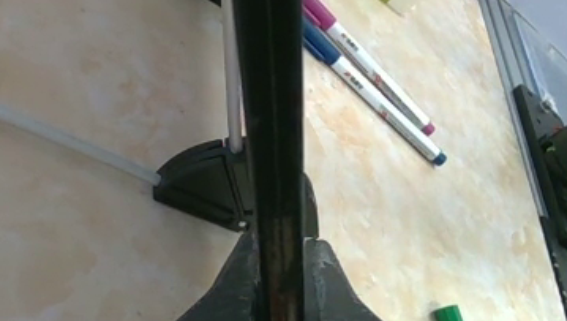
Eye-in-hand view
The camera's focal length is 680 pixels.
Who is nearer to the camera, point x=78, y=86 or point x=261, y=120?
[a] point x=261, y=120
[b] point x=78, y=86
[a] point x=261, y=120
Give me the range from the camera to point x=501, y=26.
[a] 1282 millimeters
[b] 766 millimeters
[b] 766 millimeters
what's the real distance point x=430, y=230 to point x=78, y=86
[a] 774 millimeters
[b] 419 millimeters
[c] 226 millimeters
[c] 226 millimeters
